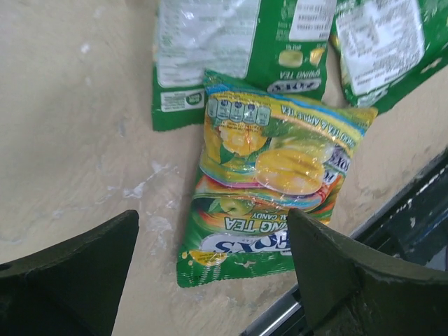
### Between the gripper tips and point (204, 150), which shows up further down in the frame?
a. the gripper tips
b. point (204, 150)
a. the gripper tips

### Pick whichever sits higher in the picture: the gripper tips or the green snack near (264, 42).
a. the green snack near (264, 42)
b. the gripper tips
a. the green snack near (264, 42)

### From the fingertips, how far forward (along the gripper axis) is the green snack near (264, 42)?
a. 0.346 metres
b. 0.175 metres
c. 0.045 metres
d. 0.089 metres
d. 0.089 metres

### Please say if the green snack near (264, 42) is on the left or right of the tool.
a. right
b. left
a. right

